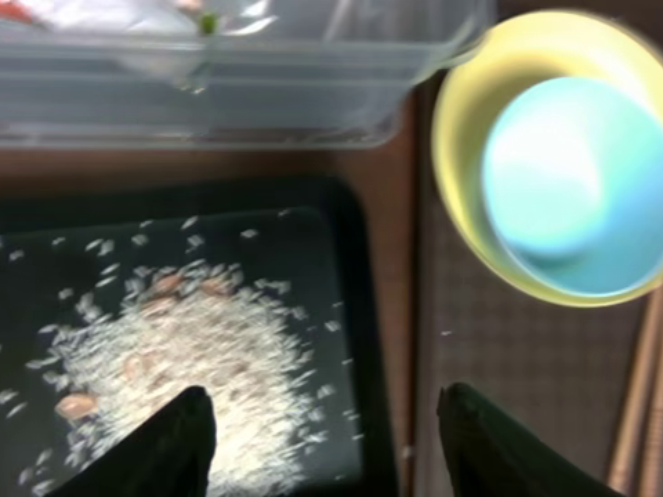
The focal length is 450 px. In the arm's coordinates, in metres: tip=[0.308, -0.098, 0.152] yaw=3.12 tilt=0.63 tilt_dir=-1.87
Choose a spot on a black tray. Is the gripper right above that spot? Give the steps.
Black tray: pixel (308, 250)
Going straight down, the gripper lands at: (264, 350)
Offset right in the picture ≈ 0.024 m
Offset up in the picture ≈ 0.056 m
Picture right, in the arm's axes = (cos(yaw), sin(yaw)) = (cos(3.12), sin(3.12)) = (-1.000, 0.022)
Picture up, in the arm's axes = (-sin(yaw), cos(yaw)) = (-0.022, -1.000)
Move = offset right × picture right + offset up × picture up = 0.024 × (-1.000, 0.022) + 0.056 × (-0.022, -1.000) = (-0.025, -0.055) m
Goal = tip + move = (0.308, -0.098) + (-0.025, -0.055) = (0.283, -0.153) m
Distance to move = √((-0.025)² + (-0.055)²) = 0.060 m
Lined up (within 0.02 m)? 0.060 ≥ 0.02, so no
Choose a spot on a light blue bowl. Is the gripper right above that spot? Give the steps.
Light blue bowl: pixel (582, 160)
Going straight down, the gripper lands at: (264, 350)
Offset right in the picture ≈ 0.199 m
Offset up in the picture ≈ 0.120 m
Picture right, in the arm's axes = (cos(yaw), sin(yaw)) = (cos(3.12), sin(3.12)) = (-1.000, 0.022)
Picture up, in the arm's axes = (-sin(yaw), cos(yaw)) = (-0.022, -1.000)
Move = offset right × picture right + offset up × picture up = 0.199 × (-1.000, 0.022) + 0.120 × (-0.022, -1.000) = (-0.202, -0.116) m
Goal = tip + move = (0.308, -0.098) + (-0.202, -0.116) = (0.106, -0.214) m
Distance to move = √((-0.202)² + (-0.116)²) = 0.233 m
Lined up (within 0.02 m)? 0.233 ≥ 0.02, so no
